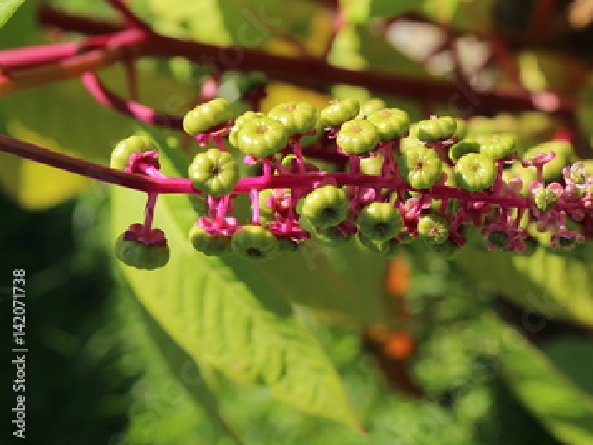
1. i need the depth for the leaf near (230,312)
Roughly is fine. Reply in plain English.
From where the picture was taken, the leaf near (230,312) is about 261 millimeters away.
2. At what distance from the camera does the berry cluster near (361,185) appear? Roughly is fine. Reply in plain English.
In this image, the depth of the berry cluster near (361,185) is roughly 220 millimeters.
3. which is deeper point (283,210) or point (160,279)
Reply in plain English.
Of point (283,210) and point (160,279), the more distant from the viewpoint is point (160,279).
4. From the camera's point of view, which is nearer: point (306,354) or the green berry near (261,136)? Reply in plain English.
Measured from the camera, the closer of point (306,354) and the green berry near (261,136) is the green berry near (261,136).
